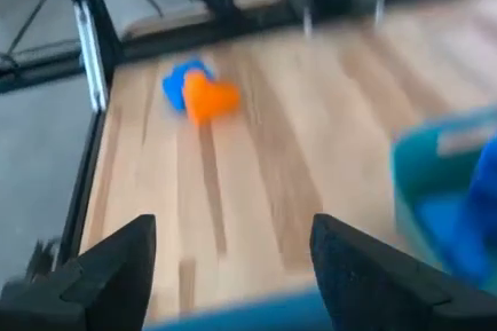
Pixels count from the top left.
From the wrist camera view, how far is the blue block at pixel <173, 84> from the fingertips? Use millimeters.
401 mm.
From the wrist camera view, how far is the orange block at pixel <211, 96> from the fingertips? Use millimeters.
357 mm.
